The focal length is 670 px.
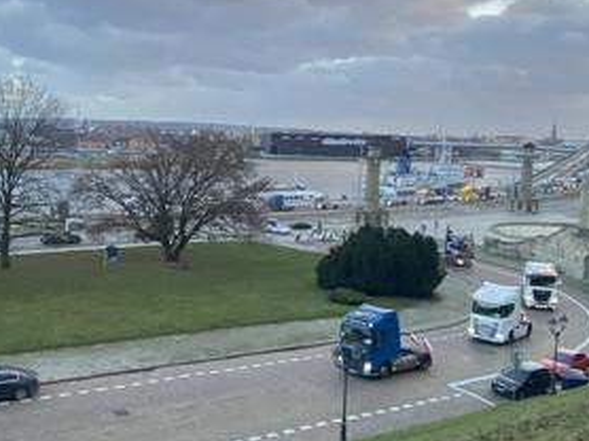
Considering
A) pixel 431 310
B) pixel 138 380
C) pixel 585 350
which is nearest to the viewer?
pixel 138 380

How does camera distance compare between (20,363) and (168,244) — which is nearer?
(20,363)

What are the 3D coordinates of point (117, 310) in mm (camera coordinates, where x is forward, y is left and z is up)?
(29823, 8240, -4160)

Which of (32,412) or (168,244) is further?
(168,244)

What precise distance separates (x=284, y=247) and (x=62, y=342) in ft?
108

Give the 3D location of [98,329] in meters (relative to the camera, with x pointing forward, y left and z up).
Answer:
(26.23, 8.04, -4.45)

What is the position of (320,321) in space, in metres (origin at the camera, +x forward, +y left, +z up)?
(30.80, -0.96, -4.53)

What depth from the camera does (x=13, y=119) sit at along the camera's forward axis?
42572 millimetres

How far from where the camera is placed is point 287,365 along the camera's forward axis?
24194 mm

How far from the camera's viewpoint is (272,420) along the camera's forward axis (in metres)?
18.8

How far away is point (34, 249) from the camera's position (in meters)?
52.4

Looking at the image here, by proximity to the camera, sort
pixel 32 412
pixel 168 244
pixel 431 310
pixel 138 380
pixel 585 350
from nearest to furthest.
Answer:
pixel 32 412 < pixel 138 380 < pixel 585 350 < pixel 431 310 < pixel 168 244

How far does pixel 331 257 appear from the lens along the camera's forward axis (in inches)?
1499

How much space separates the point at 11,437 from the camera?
1644 centimetres

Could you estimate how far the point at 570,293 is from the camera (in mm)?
42473

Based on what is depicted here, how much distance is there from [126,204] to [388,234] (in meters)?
19.0

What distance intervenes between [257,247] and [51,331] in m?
30.3

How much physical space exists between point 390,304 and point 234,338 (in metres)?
11.3

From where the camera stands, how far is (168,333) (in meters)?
26.7

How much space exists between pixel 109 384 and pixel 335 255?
758 inches

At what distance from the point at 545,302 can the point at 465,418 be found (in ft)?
66.4

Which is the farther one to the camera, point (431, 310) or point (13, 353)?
point (431, 310)

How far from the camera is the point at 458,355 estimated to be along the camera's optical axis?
89.2ft
